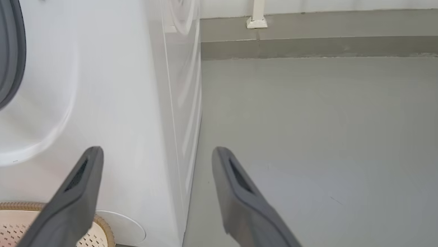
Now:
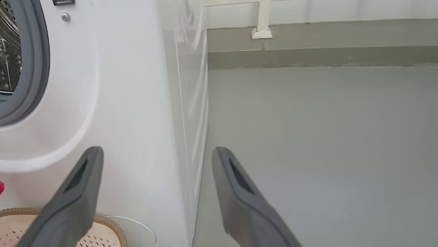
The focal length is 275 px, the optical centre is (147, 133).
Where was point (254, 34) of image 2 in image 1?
[249, 23]
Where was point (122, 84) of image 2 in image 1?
[103, 69]
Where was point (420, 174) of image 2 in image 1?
[417, 166]
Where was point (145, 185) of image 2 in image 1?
[133, 179]
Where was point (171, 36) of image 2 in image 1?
[156, 16]
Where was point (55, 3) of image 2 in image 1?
out of view
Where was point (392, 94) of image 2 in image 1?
[389, 84]
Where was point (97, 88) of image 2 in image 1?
[76, 74]
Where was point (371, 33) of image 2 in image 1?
[367, 23]
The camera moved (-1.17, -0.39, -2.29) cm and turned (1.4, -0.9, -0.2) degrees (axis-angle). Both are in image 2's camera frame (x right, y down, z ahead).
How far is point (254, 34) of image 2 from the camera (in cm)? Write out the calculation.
In image 1: (249, 23)
Lens distortion: small
Corrected for the turn = (249, 23) rotated by (-1.4, 0.9, 0.2) degrees = (253, 30)
Disparity in y = 30 − 34 = -4 px, too small to triangulate
Estimated depth ≈ 110.8 cm
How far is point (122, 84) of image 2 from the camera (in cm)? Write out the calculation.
In image 1: (103, 69)
Lens distortion: small
Corrected for the turn = (103, 69) rotated by (-1.4, 0.9, 0.2) degrees = (108, 76)
Disparity in x = 108 − 122 = -14 px
Pixels from centre = 108 − 147 = -39 px
Depth = (focal length × move right − pixels from centre × move ahead) / disparity = (275 × (-1.17) − (-39) × (-2.29)) / (-14) = (-321.75 − 89.31) / (-14) = -411.06 / (-14) = 29.4 cm
